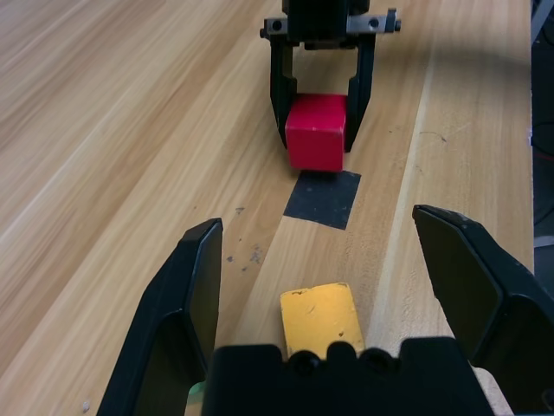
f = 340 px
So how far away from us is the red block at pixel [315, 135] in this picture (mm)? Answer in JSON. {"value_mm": 238}
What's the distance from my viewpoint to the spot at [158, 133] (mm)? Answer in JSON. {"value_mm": 337}
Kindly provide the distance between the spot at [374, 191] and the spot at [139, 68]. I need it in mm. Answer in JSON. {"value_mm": 310}
